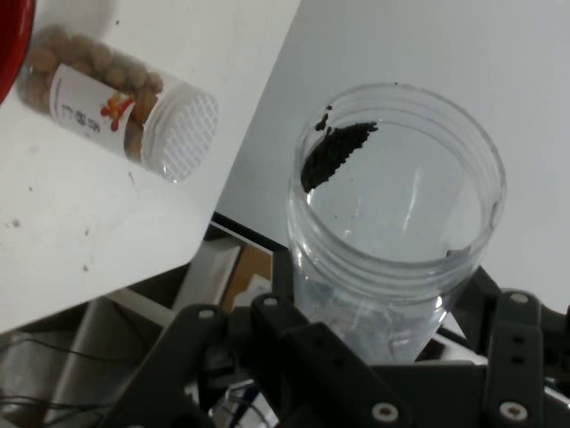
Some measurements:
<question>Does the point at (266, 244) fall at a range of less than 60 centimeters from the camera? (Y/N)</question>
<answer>N.</answer>
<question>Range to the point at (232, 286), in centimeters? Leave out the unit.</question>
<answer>135.1</answer>
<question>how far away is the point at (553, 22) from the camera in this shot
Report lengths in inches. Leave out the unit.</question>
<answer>34.7</answer>
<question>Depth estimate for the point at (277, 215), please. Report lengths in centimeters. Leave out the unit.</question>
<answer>109.9</answer>
